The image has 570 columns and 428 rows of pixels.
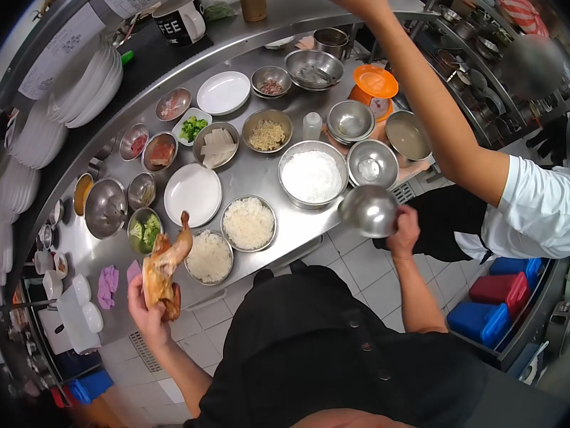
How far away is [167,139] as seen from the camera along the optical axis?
0.741 metres

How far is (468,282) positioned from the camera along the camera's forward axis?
147.5cm

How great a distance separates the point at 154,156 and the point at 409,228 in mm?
879

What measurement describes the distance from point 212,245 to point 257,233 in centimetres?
14.8

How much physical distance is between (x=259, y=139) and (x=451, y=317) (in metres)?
2.128

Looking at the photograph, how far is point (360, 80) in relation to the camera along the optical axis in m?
0.631

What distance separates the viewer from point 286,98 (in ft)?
2.621

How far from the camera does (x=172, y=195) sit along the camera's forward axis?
711mm

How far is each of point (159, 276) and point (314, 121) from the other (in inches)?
21.91

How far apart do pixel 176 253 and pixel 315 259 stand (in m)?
1.364

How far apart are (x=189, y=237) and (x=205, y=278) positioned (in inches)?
13.60

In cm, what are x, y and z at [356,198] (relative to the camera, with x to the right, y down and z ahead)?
(17.5, -3.8, 51.5)

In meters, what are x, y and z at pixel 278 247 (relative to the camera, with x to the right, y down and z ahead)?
(-0.022, 0.115, 0.752)

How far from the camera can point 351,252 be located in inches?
60.26

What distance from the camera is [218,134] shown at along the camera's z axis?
0.730m

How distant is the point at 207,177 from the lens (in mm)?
714

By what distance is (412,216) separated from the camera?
0.457 m

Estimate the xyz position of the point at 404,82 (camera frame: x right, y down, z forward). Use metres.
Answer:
(0.166, -0.186, 0.234)
